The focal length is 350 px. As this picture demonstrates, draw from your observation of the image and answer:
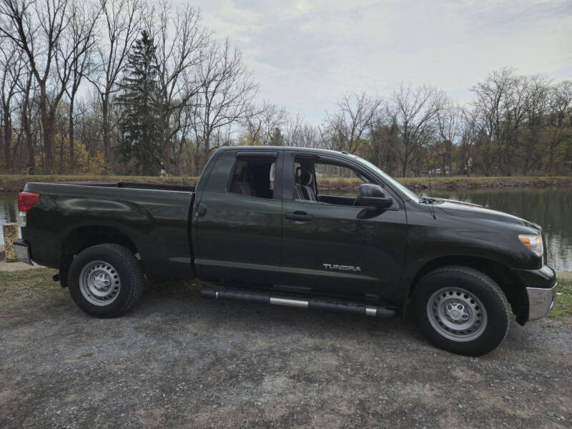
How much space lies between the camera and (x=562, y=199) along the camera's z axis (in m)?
27.5

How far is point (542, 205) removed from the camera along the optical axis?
23.5m

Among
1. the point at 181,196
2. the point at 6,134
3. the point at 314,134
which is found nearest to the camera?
the point at 181,196

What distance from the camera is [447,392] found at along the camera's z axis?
2756mm

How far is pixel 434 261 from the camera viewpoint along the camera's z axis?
3.50 meters

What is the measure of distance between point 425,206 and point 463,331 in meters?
1.26

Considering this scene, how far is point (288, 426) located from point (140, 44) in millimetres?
41936

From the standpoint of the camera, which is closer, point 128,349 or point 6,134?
point 128,349

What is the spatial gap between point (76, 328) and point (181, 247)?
142 cm

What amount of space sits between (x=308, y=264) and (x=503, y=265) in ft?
6.19

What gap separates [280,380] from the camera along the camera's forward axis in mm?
2877

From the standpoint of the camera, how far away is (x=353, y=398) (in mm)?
2656

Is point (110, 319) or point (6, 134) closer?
point (110, 319)

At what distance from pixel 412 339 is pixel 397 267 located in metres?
0.84

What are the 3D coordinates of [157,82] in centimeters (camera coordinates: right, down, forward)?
(-1342, -1380, 3619)

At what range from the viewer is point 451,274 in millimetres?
3322

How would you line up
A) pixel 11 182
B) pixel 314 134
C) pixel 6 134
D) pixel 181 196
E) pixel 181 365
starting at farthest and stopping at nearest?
pixel 314 134 > pixel 6 134 > pixel 11 182 > pixel 181 196 > pixel 181 365

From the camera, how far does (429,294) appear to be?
3.41 meters

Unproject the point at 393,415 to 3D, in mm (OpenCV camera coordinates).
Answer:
(766, 1433, 2463)

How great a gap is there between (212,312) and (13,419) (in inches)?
86.1

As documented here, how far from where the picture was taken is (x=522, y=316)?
3367 mm

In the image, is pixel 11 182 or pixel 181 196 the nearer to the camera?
pixel 181 196

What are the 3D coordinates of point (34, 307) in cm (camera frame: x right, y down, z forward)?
(-319, 119, 440)
